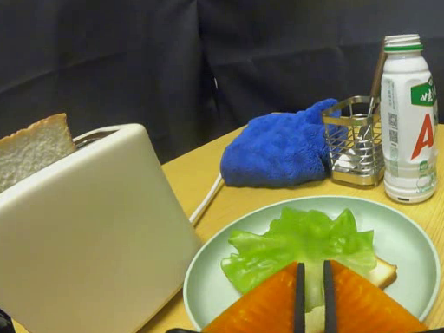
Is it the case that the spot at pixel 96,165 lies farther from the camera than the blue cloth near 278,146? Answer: nope
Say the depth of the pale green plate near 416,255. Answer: 6.5 in
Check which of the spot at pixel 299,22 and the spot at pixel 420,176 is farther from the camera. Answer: the spot at pixel 299,22
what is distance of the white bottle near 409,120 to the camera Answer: 8.1 in
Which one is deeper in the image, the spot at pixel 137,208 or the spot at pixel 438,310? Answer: the spot at pixel 137,208
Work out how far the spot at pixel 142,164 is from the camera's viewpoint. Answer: 8.4 in
